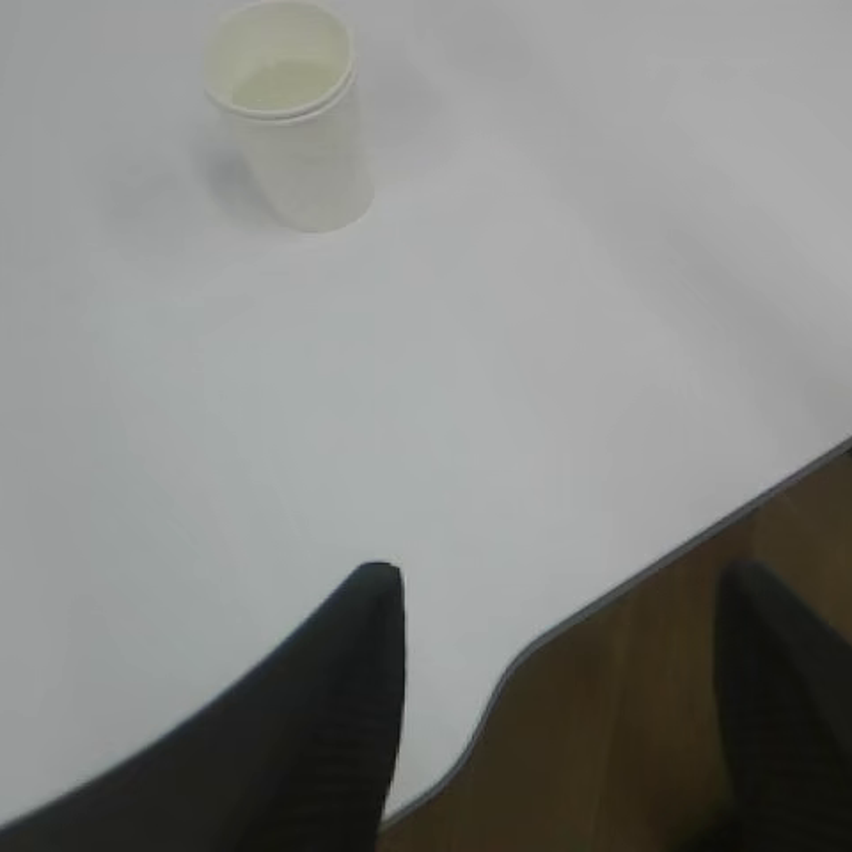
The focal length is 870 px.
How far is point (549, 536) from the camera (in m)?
0.36
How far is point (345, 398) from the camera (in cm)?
39.1
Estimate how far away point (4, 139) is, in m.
0.47
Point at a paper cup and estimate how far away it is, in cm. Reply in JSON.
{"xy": [279, 54], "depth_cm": 42.0}
